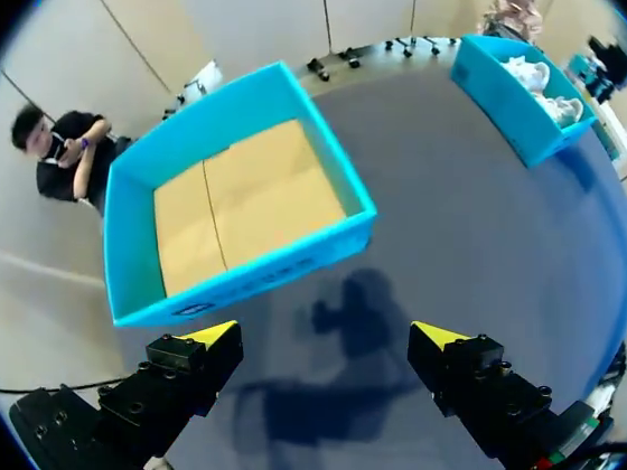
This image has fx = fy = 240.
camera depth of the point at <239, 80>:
302 mm.
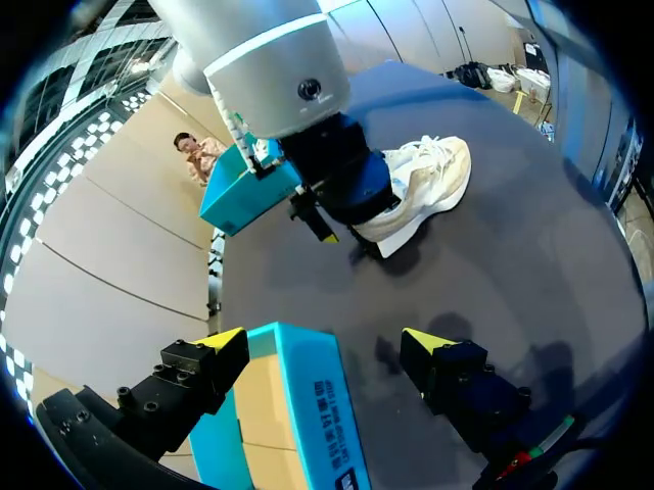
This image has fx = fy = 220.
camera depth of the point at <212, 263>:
2099 mm.
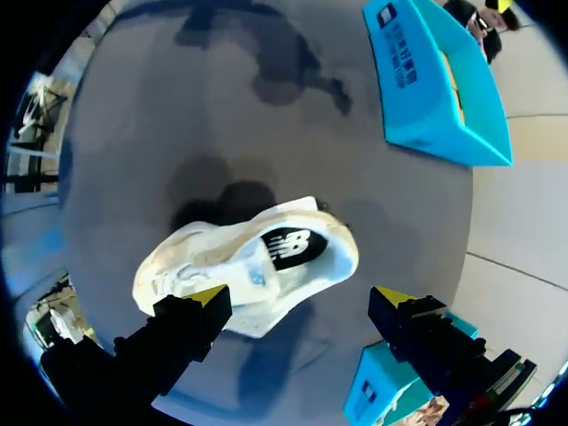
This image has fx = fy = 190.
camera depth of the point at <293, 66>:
233 mm.
